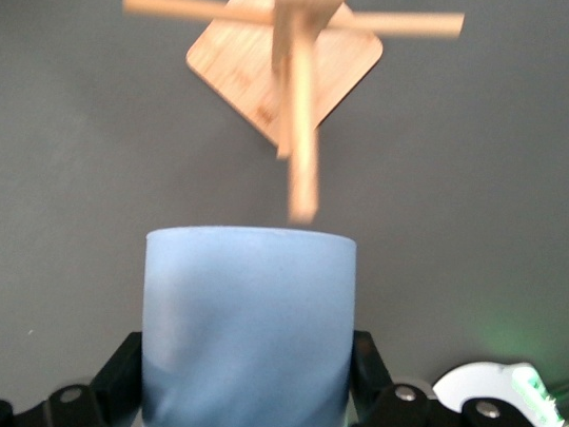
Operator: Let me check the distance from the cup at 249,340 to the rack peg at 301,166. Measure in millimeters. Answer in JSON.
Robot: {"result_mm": 70}
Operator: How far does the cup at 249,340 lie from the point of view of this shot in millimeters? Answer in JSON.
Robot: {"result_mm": 118}
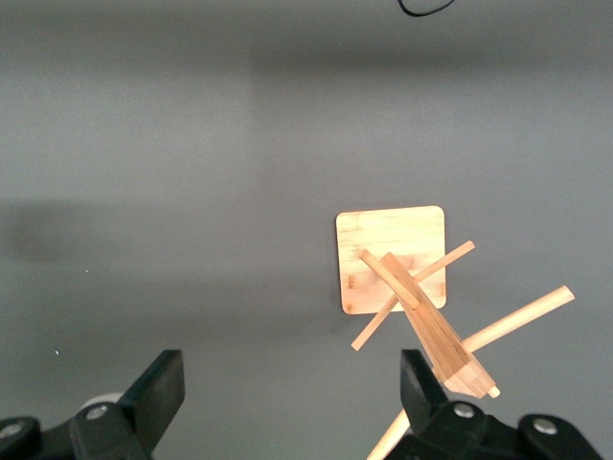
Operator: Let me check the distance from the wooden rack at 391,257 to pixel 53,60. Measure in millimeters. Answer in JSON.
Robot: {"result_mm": 587}
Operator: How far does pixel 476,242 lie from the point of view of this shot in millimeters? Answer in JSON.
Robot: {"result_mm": 569}
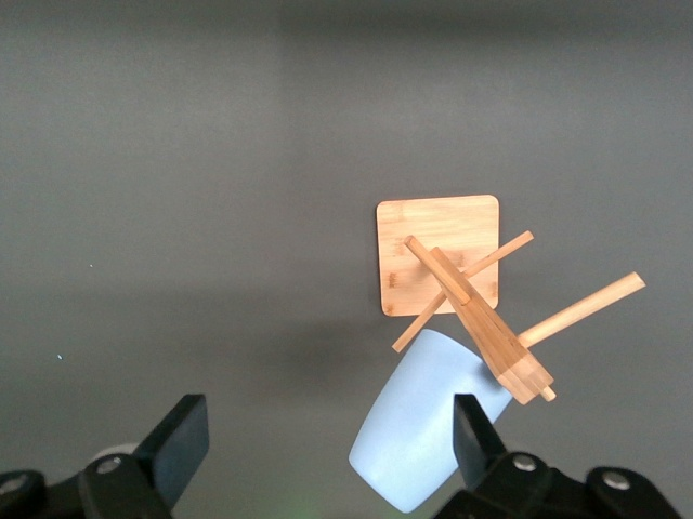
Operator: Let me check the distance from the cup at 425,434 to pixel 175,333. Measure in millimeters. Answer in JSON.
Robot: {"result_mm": 463}
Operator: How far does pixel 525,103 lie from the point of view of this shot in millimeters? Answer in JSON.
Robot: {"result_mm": 534}
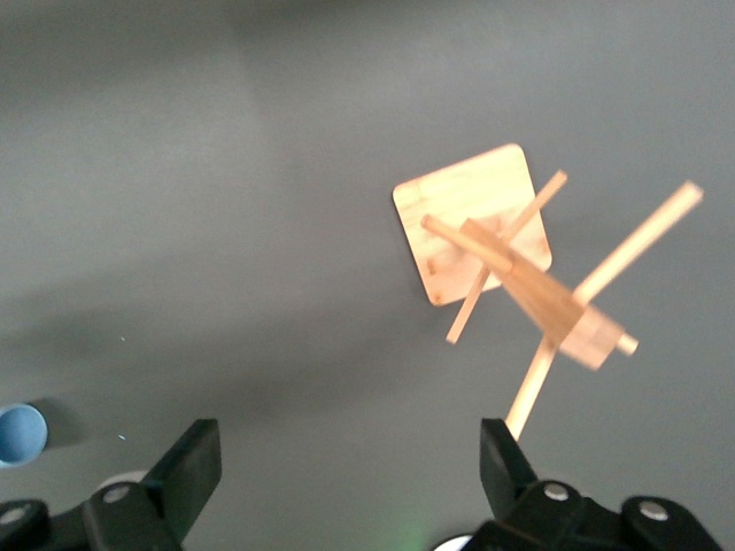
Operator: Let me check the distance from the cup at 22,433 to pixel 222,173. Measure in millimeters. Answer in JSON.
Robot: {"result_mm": 470}
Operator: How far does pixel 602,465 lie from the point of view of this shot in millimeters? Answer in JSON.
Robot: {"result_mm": 644}
